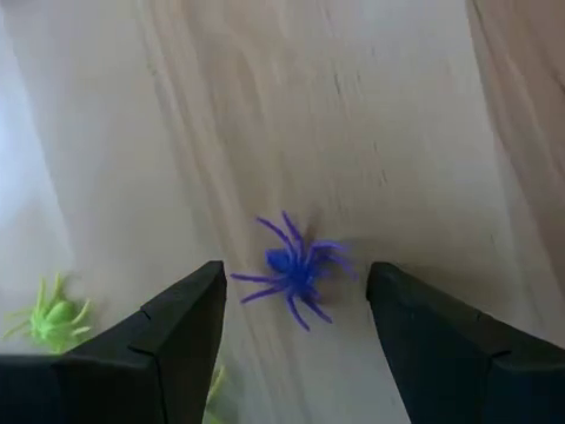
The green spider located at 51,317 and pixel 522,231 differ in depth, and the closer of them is pixel 522,231.
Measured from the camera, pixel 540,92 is 9.1 centimeters away.
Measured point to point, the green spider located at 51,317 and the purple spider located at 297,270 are 8.9 centimeters apart.
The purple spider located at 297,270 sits 10.9 centimeters from the camera.
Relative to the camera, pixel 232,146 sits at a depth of 10.9 centimeters.
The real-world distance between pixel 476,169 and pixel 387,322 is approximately 4.4 centimeters.
